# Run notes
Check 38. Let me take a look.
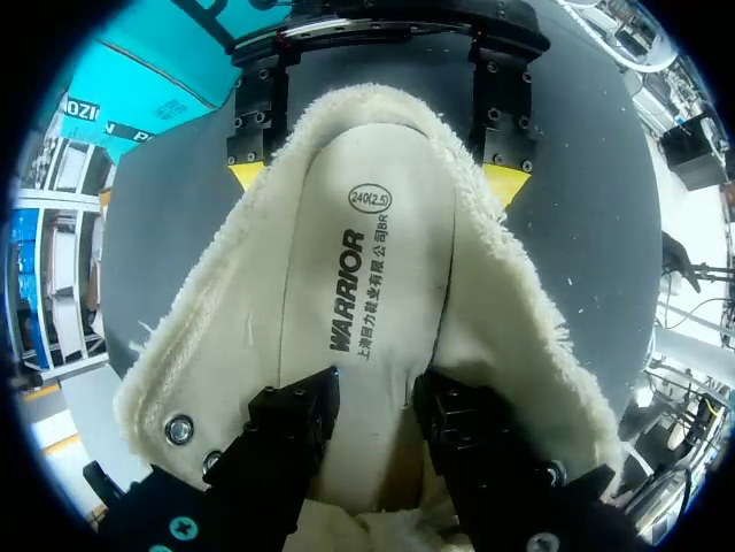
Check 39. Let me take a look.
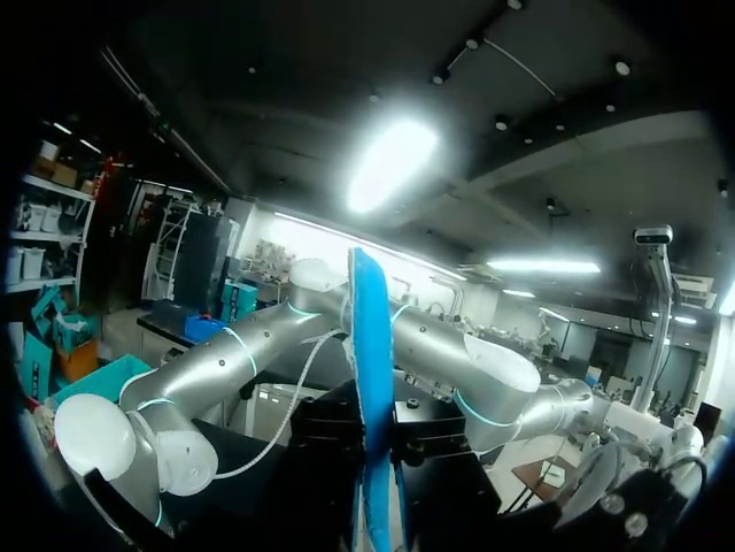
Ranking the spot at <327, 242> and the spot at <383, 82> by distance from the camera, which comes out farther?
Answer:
the spot at <327, 242>
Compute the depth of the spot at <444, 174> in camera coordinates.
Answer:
approx. 84 in
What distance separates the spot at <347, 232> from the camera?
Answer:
approx. 156 in
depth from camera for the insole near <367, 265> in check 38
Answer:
approx. 4 in
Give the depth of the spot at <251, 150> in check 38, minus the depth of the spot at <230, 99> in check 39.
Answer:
-54 in
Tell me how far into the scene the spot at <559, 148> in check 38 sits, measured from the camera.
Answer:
approx. 4 in
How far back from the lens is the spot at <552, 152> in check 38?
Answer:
approx. 4 in
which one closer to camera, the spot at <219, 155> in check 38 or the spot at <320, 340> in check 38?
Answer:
the spot at <320, 340> in check 38
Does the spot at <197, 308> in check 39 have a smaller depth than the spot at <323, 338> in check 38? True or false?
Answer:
false
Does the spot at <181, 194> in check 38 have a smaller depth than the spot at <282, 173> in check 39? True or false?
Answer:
true
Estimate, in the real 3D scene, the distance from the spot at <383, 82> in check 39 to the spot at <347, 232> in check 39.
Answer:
approx. 112 in
